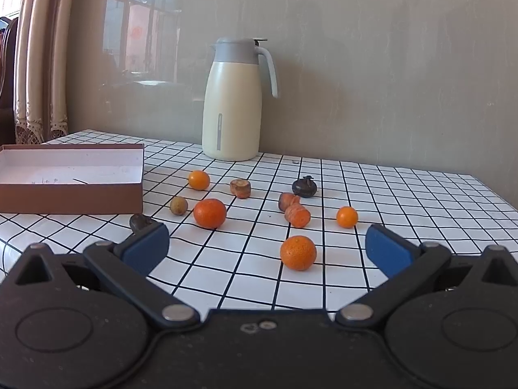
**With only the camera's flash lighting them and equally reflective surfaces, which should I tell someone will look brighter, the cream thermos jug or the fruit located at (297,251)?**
the fruit

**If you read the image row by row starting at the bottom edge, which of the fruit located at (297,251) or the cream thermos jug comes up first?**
the fruit

